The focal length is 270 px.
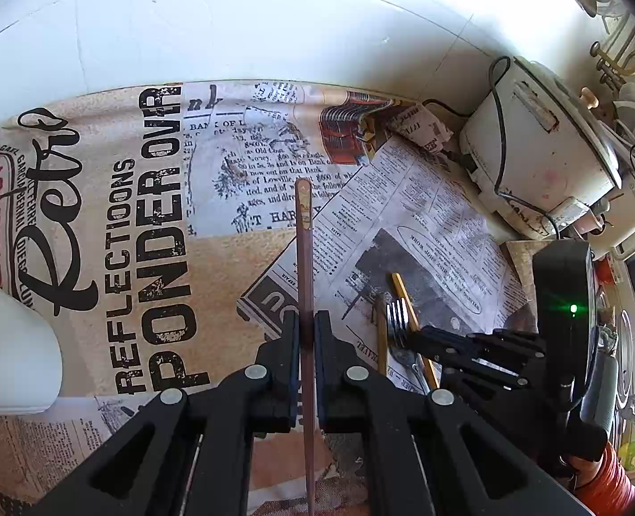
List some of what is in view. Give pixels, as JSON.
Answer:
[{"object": "brown chopstick", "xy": [306, 253]}]

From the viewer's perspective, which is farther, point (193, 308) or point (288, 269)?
point (288, 269)

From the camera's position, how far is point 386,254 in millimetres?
250

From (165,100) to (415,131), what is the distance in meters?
0.305

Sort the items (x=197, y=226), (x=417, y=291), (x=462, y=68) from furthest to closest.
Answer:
(x=462, y=68) → (x=417, y=291) → (x=197, y=226)

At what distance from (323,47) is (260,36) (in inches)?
2.89

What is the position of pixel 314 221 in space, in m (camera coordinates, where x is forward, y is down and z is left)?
(0.244, -0.032, 0.003)

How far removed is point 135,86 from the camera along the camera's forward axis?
176 millimetres

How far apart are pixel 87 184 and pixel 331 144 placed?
0.876ft

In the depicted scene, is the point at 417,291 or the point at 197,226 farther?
the point at 417,291

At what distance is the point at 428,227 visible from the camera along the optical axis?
0.285 meters

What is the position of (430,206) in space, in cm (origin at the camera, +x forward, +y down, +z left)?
(30.5, -6.1, -13.6)

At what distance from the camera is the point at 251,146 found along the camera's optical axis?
260mm

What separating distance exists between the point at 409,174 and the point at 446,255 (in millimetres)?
112

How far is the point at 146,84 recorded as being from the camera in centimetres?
19.8

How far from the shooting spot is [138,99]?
0.590ft

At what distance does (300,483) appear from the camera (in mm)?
146

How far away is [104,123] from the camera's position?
196 mm
